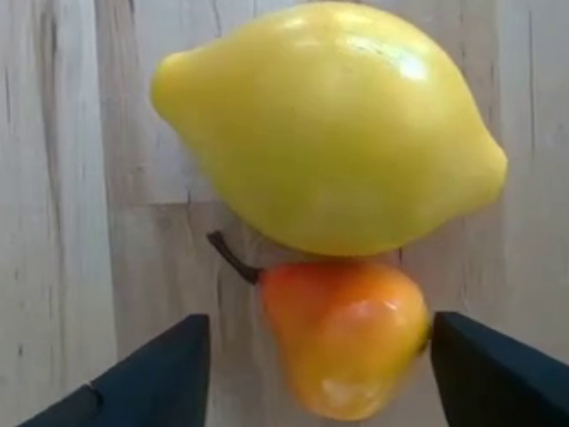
Prompt: What is the distance between the camera and the yellow lemon in cm?
Response: Approx. 9.0 cm.

Prompt: What is the distance between the camera and the small orange-red pear-shaped fruit in cm?
Response: Approx. 10.2 cm.

Prompt: For a two-finger grasp, how wide is the yellow lemon in cm?
Response: Approx. 4.7 cm.

